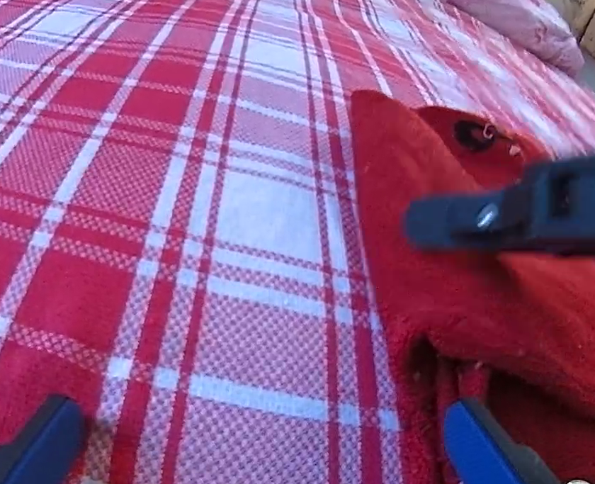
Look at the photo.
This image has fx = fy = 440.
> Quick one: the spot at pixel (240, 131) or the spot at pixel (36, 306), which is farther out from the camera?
the spot at pixel (240, 131)
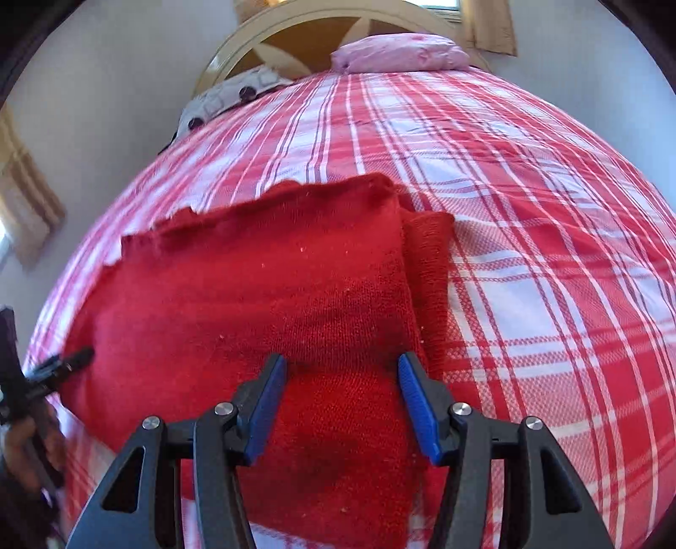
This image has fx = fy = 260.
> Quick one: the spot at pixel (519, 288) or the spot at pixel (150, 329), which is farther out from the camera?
the spot at pixel (150, 329)
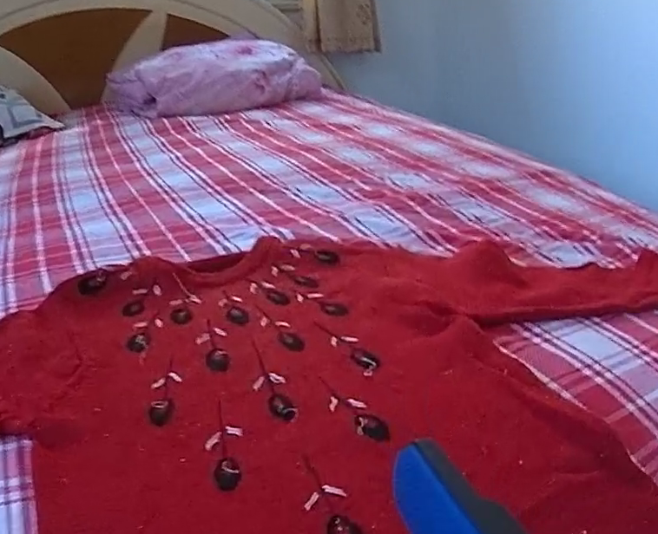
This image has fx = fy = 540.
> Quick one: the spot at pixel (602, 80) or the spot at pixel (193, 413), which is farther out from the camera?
the spot at pixel (602, 80)
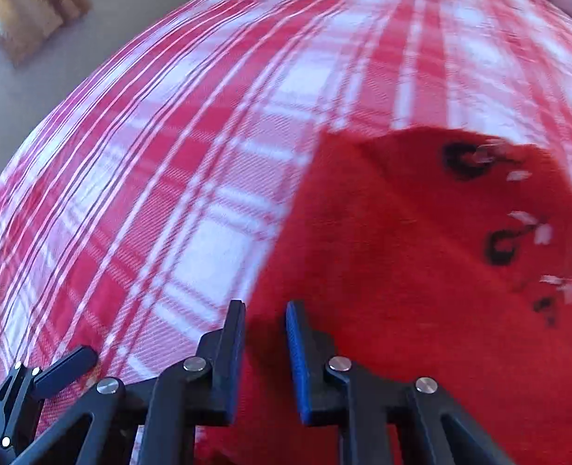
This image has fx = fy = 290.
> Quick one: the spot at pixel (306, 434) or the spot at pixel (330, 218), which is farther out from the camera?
the spot at pixel (330, 218)
